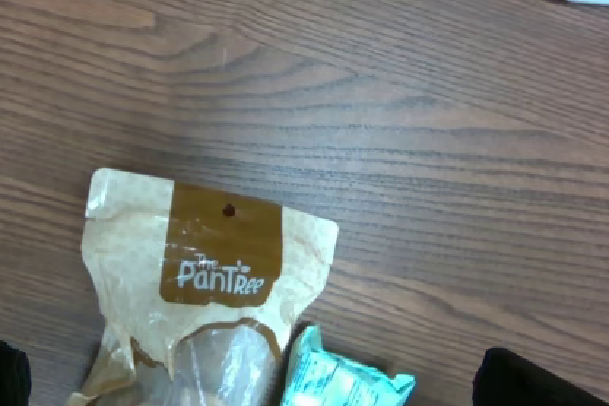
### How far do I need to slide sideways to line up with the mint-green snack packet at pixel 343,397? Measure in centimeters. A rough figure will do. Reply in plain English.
With respect to the gripper tips, the lateral displacement of the mint-green snack packet at pixel 343,397 is 6 cm right.

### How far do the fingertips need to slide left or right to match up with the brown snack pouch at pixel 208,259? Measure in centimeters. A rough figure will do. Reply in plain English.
The lateral shift required before the jaws line up with the brown snack pouch at pixel 208,259 is 2 cm left.

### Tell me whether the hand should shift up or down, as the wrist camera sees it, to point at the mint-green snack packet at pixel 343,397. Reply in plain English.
To aim directly at the mint-green snack packet at pixel 343,397, the end effector must shift, in its own camera frame, down.

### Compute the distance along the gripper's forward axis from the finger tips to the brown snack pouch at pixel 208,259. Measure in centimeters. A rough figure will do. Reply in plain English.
Looking down the gripper's axis, the fingertips are behind the brown snack pouch at pixel 208,259 by 14 cm.

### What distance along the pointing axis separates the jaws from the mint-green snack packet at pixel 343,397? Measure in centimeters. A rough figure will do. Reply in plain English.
The forward distance from the fingertips along the gripper's pointing direction to the mint-green snack packet at pixel 343,397 is 13 cm.

